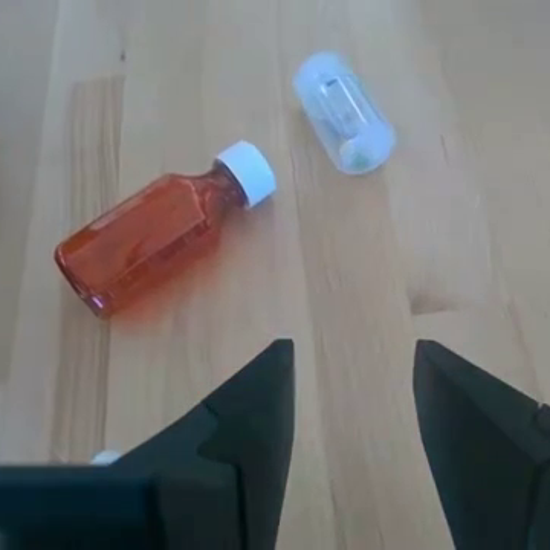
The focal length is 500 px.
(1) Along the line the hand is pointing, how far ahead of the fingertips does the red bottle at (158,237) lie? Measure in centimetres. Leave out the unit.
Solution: 11.5
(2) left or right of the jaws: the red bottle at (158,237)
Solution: left
